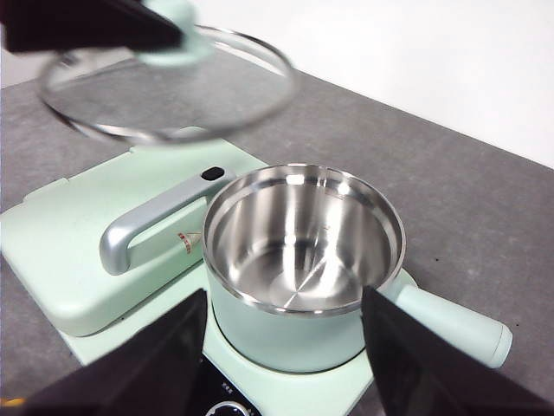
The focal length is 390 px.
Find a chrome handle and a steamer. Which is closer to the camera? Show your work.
Chrome handle: pixel (155, 211), depth ≈ 33.3 cm
Steamer: pixel (303, 261), depth ≈ 36.9 cm
Compare the depths: 33.3 < 36.9
Closer: chrome handle
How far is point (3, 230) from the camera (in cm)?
36.1
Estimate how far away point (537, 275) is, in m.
0.453
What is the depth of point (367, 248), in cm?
32.9
